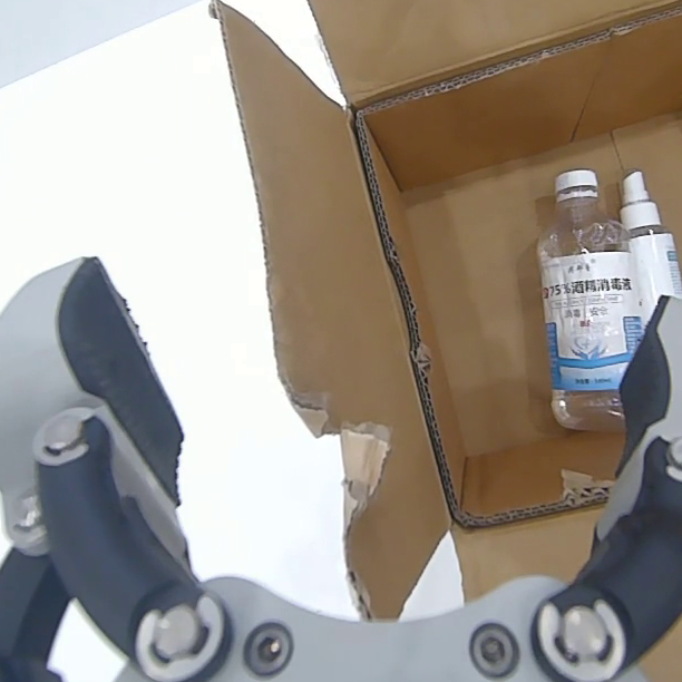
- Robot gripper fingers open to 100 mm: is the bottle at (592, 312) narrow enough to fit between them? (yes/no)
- Yes
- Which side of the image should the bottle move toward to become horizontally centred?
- Left
